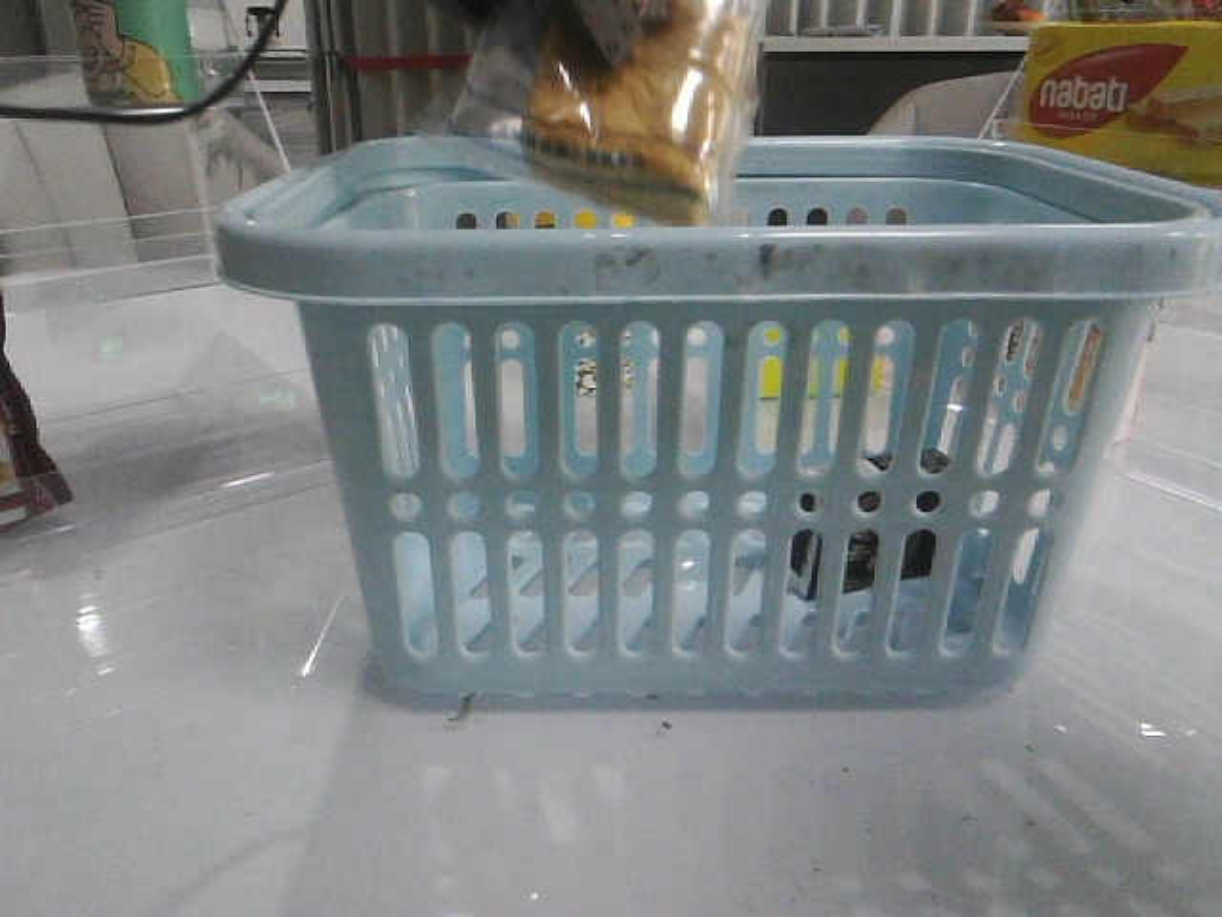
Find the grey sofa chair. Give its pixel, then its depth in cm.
(967, 106), 162.5 cm
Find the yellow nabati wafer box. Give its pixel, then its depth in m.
(1142, 92), 0.586 m
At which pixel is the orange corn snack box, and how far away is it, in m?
(1081, 379), 0.293 m
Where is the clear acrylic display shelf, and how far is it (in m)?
(1154, 121), 0.584 m
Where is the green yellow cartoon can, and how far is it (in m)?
(132, 54), 0.571 m
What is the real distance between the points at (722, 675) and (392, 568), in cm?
12.4
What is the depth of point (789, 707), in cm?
35.6
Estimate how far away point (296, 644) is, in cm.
39.2
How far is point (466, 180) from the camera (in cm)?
46.0
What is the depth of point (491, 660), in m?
0.34
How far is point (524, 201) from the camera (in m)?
0.46
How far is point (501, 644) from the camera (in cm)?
33.7
